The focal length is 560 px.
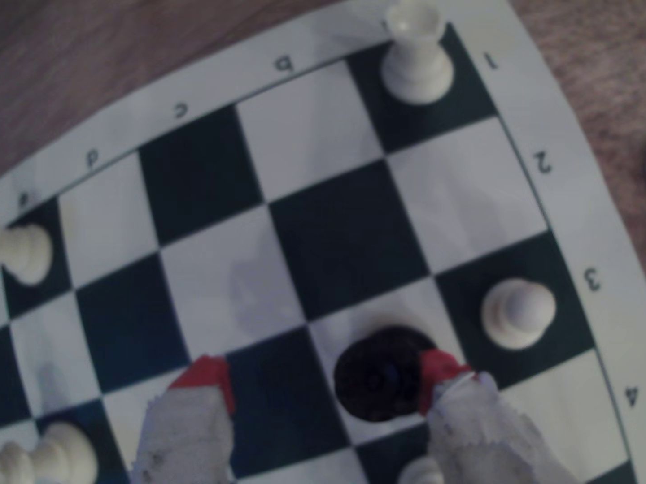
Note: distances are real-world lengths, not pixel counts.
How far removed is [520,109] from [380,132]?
1.72 inches

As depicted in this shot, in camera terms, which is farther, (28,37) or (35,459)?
(28,37)

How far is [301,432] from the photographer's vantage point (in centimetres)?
14.8

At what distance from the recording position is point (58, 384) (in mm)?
164

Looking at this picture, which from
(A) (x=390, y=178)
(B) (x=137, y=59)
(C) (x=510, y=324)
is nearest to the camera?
(C) (x=510, y=324)

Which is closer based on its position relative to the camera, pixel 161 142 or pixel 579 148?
pixel 579 148

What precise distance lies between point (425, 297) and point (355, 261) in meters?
0.022

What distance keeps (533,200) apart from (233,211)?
88mm

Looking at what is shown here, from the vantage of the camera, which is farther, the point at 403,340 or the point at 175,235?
the point at 175,235

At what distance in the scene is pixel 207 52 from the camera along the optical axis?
7.03 inches

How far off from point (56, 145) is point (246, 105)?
0.079 metres

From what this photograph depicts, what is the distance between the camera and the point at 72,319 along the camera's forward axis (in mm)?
168

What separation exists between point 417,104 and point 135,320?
11.0cm

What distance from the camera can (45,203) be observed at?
0.179 m

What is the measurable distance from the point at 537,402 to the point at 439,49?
10.3cm

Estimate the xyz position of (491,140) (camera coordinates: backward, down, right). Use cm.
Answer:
(-15.6, -3.0, 4.9)

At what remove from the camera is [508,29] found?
0.531 ft

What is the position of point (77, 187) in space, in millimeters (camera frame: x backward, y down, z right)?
(-177, -20, -88)

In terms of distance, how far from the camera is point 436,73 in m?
0.152

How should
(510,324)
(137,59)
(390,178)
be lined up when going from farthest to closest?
(137,59) → (390,178) → (510,324)

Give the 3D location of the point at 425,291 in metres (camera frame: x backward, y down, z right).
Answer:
(-0.150, 0.014, 0.028)

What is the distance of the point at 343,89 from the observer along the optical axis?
16.7 centimetres

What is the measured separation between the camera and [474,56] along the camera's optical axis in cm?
16.2
